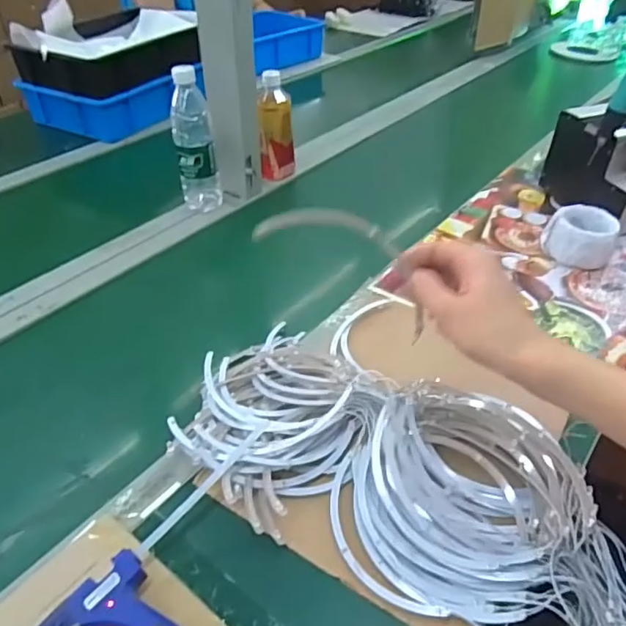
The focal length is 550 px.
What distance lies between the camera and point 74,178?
151.6cm

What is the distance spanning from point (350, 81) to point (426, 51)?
0.38 m

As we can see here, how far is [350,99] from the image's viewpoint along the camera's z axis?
90.50 inches

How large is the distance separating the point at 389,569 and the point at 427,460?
103mm

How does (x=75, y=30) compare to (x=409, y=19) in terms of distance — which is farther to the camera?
(x=409, y=19)

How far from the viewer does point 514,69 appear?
192.6 cm

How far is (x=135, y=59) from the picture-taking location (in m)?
1.14

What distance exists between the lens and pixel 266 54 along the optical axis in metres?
1.52

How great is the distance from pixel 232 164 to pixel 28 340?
439 mm

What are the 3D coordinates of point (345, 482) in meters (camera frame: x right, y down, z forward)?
(0.031, 0.160, 0.519)

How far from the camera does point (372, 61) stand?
229.1 cm

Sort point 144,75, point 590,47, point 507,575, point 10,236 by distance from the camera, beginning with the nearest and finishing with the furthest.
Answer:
point 507,575
point 144,75
point 10,236
point 590,47

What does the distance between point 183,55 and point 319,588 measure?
1118 mm

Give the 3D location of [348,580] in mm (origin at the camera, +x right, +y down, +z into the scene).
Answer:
(30, 222, 458)

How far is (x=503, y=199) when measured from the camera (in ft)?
3.33

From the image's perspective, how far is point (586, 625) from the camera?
0.45 metres

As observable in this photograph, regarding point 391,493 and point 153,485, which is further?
point 153,485

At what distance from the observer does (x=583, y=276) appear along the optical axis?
800mm

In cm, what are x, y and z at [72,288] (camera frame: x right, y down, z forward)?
(-34.9, -3.6, 79.7)

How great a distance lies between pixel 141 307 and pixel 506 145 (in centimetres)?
172.1

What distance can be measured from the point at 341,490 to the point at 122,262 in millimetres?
534

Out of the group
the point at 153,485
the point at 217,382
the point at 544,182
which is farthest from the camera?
the point at 544,182
